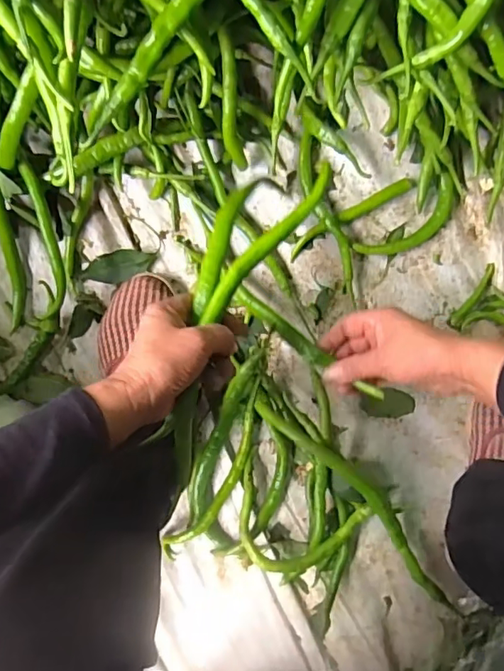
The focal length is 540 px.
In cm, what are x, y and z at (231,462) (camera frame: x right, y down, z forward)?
(-2.3, 14.5, 61.4)

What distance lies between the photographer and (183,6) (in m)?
0.388

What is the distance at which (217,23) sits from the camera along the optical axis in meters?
0.445

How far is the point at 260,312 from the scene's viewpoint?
53.5 cm

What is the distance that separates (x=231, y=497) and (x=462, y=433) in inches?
10.44

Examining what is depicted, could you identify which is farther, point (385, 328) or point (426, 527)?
point (426, 527)

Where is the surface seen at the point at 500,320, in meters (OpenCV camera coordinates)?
(0.260, -0.016, 0.565)

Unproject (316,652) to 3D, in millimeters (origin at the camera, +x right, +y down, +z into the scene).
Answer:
(78, 378, 643)

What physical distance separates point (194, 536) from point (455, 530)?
28.4cm

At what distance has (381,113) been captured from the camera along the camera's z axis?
537mm

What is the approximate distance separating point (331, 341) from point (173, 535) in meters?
0.299

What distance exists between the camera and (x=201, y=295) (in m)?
0.446

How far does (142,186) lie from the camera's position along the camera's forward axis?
0.576 metres

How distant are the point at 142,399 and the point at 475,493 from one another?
33.4 cm

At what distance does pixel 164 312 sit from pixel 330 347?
0.169 meters

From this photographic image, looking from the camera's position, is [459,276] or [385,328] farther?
[459,276]

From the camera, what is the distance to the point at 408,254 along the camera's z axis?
55.8 cm

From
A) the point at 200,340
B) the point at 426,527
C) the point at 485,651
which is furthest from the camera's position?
the point at 426,527

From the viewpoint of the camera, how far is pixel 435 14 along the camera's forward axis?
0.403 m

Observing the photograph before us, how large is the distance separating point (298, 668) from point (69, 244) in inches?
22.16

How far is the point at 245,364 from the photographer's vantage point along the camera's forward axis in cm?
55.2

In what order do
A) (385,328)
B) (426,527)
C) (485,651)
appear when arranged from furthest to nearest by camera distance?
(426,527) → (485,651) → (385,328)
